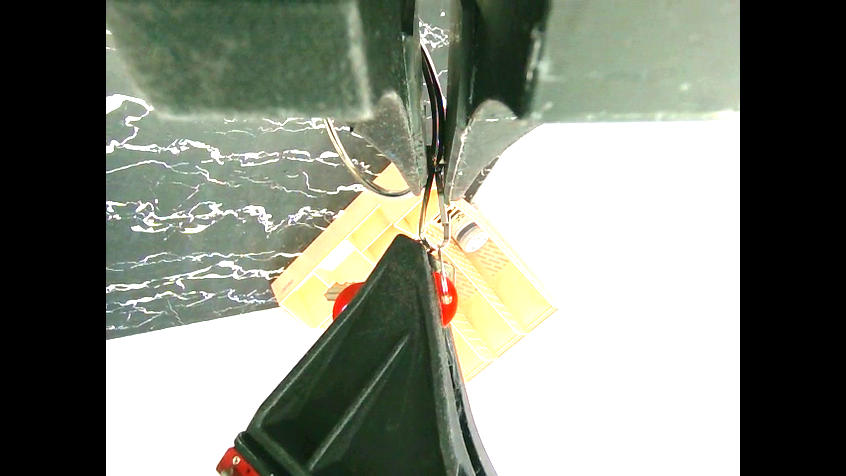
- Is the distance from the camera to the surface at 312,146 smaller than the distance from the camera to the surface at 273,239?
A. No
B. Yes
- B
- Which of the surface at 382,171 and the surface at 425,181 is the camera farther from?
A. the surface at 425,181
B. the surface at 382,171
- B
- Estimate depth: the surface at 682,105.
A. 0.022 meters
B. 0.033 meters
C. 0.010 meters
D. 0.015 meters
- B
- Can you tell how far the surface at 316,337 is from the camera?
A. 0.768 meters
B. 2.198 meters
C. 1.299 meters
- A
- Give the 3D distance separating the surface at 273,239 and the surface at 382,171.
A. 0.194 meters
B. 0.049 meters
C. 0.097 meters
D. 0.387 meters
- A
